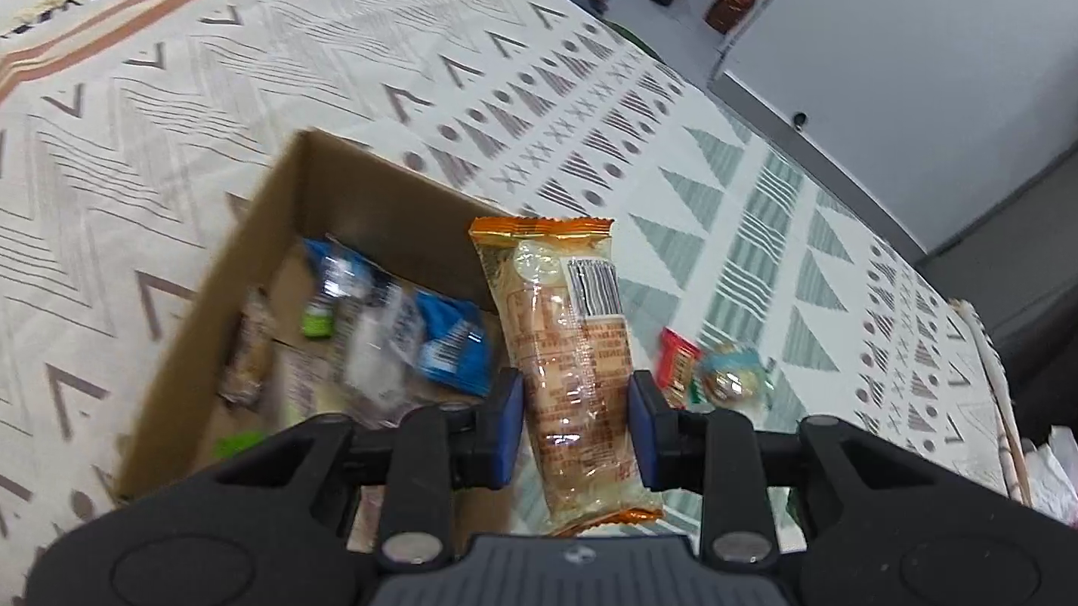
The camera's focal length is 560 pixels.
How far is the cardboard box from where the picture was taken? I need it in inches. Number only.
8.5
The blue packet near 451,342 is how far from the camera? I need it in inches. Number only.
11.8
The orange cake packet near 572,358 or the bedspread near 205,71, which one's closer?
orange cake packet
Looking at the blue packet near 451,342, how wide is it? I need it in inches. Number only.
1.5
